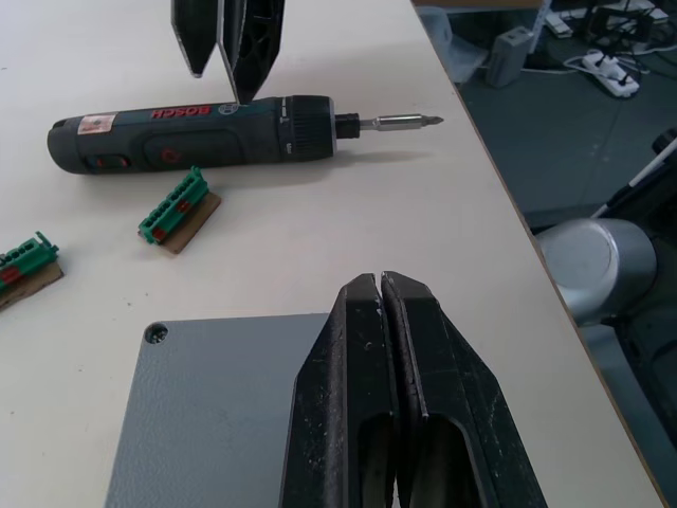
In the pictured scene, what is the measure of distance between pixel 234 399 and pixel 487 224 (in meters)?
0.16

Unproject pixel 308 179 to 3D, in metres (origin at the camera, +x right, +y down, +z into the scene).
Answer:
(-0.019, -0.044, 0.251)

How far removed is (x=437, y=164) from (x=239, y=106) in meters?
0.12

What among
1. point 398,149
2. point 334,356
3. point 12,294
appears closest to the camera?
point 334,356

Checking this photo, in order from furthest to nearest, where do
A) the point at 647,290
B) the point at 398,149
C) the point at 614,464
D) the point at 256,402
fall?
the point at 647,290, the point at 398,149, the point at 614,464, the point at 256,402

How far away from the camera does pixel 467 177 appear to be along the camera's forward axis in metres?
0.25

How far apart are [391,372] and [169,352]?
9.4 centimetres

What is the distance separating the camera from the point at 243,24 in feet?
0.62

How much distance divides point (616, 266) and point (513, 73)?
125.8cm

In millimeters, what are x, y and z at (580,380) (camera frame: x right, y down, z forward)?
(102, 54, 175)

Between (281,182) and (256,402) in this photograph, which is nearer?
(256,402)

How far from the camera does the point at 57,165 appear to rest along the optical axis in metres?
0.25

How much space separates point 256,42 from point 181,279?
4.95 inches

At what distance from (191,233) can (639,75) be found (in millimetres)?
1713

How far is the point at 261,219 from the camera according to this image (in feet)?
0.77

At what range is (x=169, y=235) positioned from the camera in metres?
0.23

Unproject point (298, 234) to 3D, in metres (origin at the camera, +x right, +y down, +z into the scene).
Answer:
(-0.023, -0.010, 0.227)

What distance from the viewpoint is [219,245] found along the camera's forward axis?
0.23 meters

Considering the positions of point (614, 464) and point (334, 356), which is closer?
point (334, 356)

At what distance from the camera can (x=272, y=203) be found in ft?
0.79

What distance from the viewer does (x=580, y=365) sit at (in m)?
0.18

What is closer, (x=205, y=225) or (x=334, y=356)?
(x=334, y=356)

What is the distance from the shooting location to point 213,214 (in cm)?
23.9
